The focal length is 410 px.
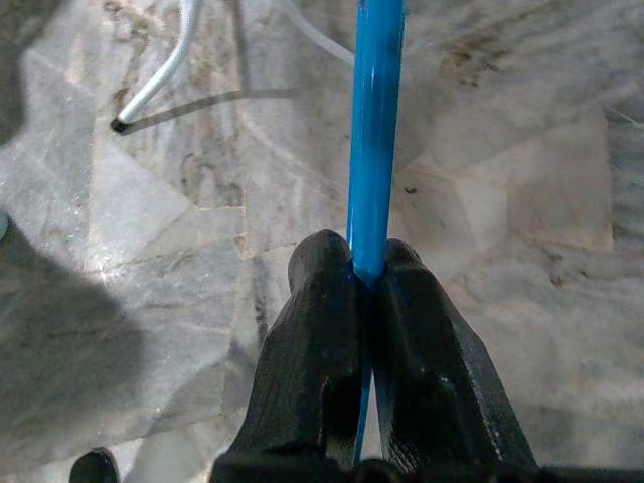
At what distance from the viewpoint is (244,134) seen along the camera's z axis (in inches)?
33.08

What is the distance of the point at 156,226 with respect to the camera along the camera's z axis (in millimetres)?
779

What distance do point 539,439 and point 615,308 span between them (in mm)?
274

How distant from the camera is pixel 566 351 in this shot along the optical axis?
71.2 cm

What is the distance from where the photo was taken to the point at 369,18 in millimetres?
68

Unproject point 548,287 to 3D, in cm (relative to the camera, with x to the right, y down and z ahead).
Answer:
(41.8, 9.2, 74.7)

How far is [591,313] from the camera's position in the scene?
0.73m

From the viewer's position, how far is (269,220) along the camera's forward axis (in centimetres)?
78.1

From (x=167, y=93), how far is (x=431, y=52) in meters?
0.58

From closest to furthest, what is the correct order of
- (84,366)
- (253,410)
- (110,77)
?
1. (253,410)
2. (84,366)
3. (110,77)

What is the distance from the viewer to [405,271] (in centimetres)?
7.5

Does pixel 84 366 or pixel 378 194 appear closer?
pixel 378 194

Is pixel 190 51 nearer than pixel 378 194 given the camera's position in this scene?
No

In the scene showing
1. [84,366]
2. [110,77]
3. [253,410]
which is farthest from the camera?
[110,77]

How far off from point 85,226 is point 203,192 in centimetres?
23.2

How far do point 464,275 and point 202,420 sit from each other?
0.52 m

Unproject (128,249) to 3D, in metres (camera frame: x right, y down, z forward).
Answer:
(-0.360, 0.023, 0.767)

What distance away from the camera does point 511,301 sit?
0.74 metres

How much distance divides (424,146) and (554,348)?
0.45m

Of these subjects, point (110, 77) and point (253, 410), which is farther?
point (110, 77)

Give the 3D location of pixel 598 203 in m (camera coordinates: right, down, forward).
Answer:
(0.552, -0.066, 0.811)

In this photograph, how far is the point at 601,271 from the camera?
0.76 m

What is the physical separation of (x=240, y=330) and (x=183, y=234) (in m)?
0.21
